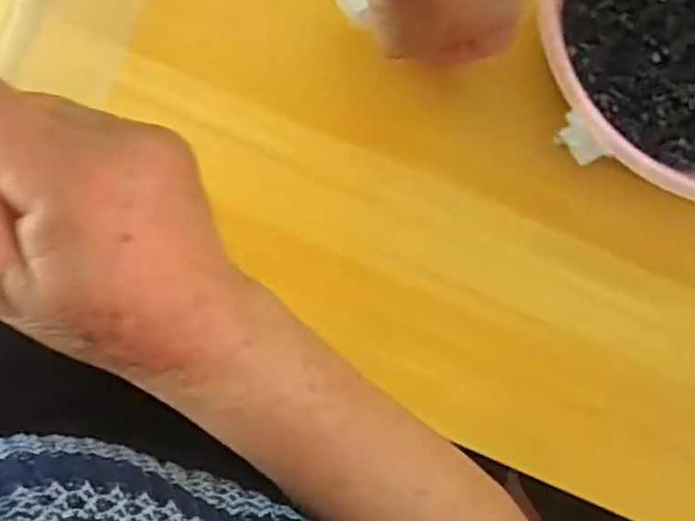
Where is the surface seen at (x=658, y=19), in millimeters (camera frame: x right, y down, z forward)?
(151, -117, 360)

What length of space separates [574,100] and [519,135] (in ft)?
0.107

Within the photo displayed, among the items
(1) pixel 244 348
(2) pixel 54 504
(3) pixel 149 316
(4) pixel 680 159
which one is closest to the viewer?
(2) pixel 54 504

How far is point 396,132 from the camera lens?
1.157 feet

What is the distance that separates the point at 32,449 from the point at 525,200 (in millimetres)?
260

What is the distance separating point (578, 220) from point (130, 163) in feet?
0.819

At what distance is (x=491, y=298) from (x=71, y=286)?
0.228m

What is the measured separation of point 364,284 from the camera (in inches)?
13.77

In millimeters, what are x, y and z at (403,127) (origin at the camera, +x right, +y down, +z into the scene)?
(27, -65, 353)

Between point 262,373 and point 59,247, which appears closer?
point 59,247

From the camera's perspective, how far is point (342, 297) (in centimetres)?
35.0

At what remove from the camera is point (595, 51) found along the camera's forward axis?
351 mm

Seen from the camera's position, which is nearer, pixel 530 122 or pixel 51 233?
pixel 51 233

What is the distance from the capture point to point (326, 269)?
1.150 feet

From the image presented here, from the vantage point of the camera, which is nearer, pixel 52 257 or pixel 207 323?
pixel 52 257

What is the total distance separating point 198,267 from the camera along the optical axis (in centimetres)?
20.4

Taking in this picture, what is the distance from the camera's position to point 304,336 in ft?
0.755

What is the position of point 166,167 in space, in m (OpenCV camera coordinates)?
(-0.052, -0.026, 0.197)

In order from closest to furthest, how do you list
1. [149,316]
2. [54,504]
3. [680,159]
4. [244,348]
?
[54,504] < [149,316] < [244,348] < [680,159]

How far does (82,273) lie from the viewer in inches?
6.93

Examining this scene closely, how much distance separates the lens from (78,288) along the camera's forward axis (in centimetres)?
17.6

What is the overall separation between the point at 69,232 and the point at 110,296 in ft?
0.066

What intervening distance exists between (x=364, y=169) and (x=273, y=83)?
62 millimetres
